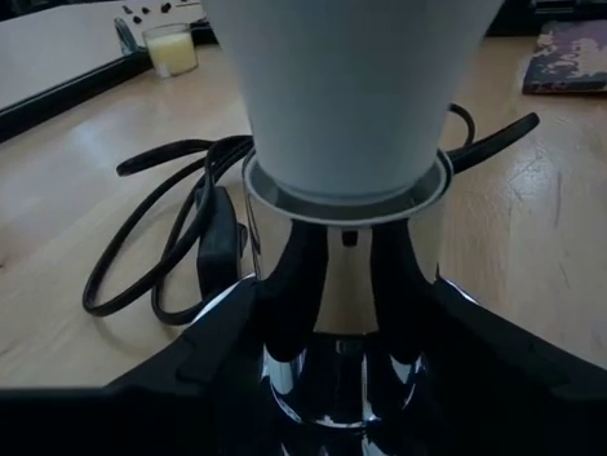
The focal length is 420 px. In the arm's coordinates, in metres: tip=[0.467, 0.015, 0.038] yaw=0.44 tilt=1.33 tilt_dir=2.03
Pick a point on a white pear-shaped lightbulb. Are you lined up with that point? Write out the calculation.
White pear-shaped lightbulb: pixel (349, 57)
Spot straight below the gripper: (344, 388)
Gap right in the image ≈ 0.001 m
Gap up in the image ≈ -0.021 m (measured parallel to the ground, though from here the point appears above the landing spot)
Image right, in the arm's axes = (cos(yaw), sin(yaw)) = (cos(0.44), sin(0.44)) = (0.905, 0.426)
Image up, in the arm's axes = (-sin(yaw), cos(yaw)) = (-0.426, 0.905)
Move = gap right · image right + gap up · image up = 0.001 · (0.905, 0.426) + (-0.021) · (-0.426, 0.905) = (0.010, -0.019) m
Target = tip + move = (0.467, 0.015) + (0.010, -0.019) = (0.477, -0.004) m
Length of the move = √(0.010² + (-0.019)²) = 0.021 m
Lined up (within 0.02 m)? 0.021 ≥ 0.02, so no
